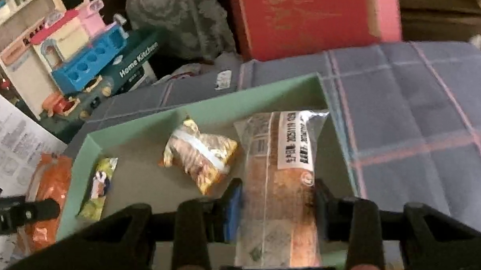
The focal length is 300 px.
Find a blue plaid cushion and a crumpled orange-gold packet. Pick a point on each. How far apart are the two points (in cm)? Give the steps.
Blue plaid cushion: at (444, 126), depth ≈ 32.8 cm
Crumpled orange-gold packet: at (202, 155), depth ≈ 34.6 cm
Gap across the image ≈ 30.1 cm
Depth gap = 34.6 − 32.8 = 1.8 cm
Total distance = √(gap across the image² + depth gap²) = √(30.1² + 1.8²) = 30.2 cm
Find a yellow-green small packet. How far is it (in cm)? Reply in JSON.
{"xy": [100, 187], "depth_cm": 37.6}
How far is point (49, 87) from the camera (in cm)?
81.4
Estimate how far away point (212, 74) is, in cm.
55.3
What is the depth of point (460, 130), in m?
0.316
